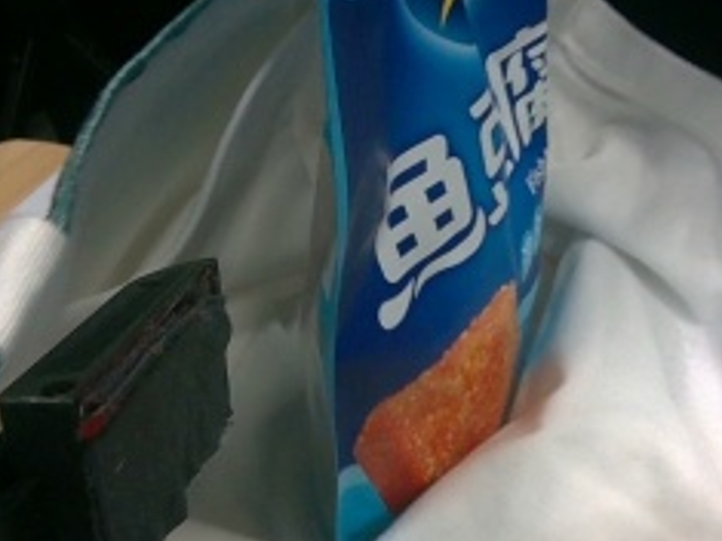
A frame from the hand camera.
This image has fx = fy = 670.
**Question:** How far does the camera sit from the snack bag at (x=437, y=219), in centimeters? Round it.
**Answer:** The depth is 16 centimeters.

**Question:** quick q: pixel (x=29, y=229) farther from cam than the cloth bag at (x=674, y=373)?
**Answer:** no

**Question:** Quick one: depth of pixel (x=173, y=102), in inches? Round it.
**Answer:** Maybe 7 inches.

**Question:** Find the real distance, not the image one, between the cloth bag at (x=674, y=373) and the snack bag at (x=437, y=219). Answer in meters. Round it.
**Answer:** Just about 0.14 meters.

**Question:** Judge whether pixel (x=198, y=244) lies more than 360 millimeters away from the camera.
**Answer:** no

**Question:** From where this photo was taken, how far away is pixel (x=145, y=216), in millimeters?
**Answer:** Looks like 209 millimeters.

